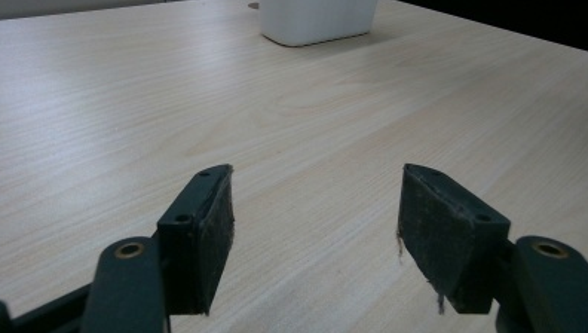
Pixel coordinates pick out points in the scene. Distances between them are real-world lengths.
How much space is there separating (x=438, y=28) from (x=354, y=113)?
0.310m

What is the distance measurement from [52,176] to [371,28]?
0.402 m

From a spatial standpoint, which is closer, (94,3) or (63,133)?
(63,133)

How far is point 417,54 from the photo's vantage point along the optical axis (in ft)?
1.218

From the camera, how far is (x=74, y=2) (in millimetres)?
1281

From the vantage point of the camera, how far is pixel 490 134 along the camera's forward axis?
0.246 meters

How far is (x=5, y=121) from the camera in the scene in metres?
0.209

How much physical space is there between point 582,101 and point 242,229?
13.63 inches

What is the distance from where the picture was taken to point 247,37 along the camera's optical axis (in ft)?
1.205

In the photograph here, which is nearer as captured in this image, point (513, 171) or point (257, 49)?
point (513, 171)

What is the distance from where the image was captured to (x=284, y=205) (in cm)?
17.0

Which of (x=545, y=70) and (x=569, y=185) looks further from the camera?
(x=545, y=70)

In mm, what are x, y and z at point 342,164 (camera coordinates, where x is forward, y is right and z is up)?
(202, 30, 1)

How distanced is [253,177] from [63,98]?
0.166m

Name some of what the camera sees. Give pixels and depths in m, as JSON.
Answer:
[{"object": "white holder", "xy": [318, 11], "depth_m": 0.336}]

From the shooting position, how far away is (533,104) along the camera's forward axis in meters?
0.292

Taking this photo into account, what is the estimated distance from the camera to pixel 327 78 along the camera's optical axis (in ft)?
0.981

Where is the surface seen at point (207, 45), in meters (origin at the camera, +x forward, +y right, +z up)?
(0.341, -0.093, 0.129)
